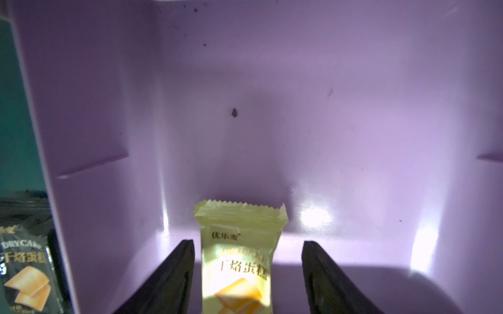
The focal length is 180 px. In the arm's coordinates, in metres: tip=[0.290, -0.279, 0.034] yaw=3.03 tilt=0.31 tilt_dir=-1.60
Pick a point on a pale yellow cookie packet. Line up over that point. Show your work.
Pale yellow cookie packet: pixel (239, 245)
Where the gripper would land: (249, 248)
Error right in the image ≈ -0.006 m
Error up in the image ≈ 0.001 m
Image right, in the arm's axes = (cos(yaw), sin(yaw)) = (cos(3.03), sin(3.03)) = (-0.994, 0.111)
Image up, in the arm's axes = (-sin(yaw), cos(yaw)) = (-0.111, -0.994)
Move = error right * image right + error up * image up = -0.006 * (-0.994, 0.111) + 0.001 * (-0.111, -0.994) = (0.006, -0.002) m
Target = tip + move = (0.290, -0.279) + (0.006, -0.002) = (0.296, -0.281) m
Distance to move = sqrt(0.006^2 + (-0.002)^2) = 0.006 m
Lined up already (within 0.02 m)? 0.006 < 0.02, so yes
